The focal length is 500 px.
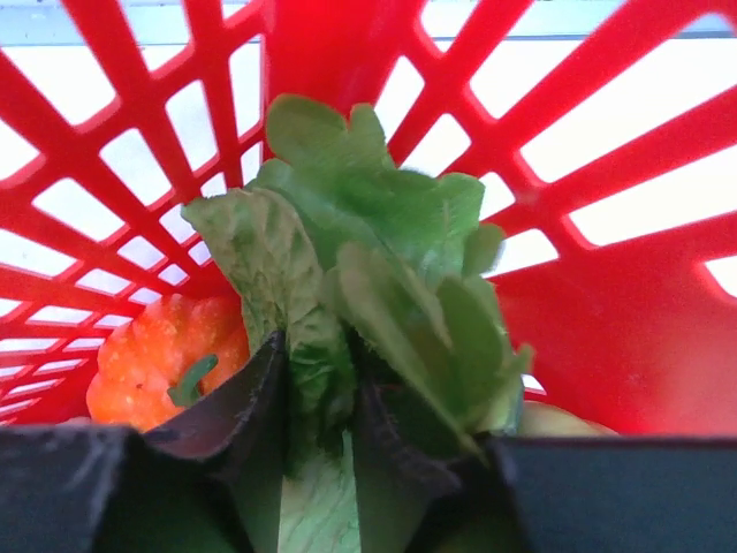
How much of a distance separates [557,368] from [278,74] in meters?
0.112

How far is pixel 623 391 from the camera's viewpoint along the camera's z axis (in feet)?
0.437

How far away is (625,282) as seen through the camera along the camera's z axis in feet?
0.353

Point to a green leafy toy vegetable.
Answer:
(375, 230)

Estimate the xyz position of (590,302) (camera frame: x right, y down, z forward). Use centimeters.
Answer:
(5.1, 0.6, 12.0)

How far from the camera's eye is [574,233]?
0.365ft

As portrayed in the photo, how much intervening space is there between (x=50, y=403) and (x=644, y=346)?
0.735ft

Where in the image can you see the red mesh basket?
(617, 324)

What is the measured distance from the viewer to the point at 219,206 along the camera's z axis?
0.126 metres

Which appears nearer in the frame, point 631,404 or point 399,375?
point 399,375

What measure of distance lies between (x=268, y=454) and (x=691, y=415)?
0.325 feet

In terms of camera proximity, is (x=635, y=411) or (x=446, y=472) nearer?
(x=446, y=472)

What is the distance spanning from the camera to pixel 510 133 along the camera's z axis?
0.105 meters

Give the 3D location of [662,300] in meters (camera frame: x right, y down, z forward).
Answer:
(0.057, 0.005, 0.102)

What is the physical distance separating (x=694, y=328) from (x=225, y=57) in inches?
4.22

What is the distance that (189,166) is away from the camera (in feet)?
0.410

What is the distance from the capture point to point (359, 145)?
0.122 meters

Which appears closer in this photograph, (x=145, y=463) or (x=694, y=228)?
(x=145, y=463)

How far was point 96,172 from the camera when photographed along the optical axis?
96 millimetres
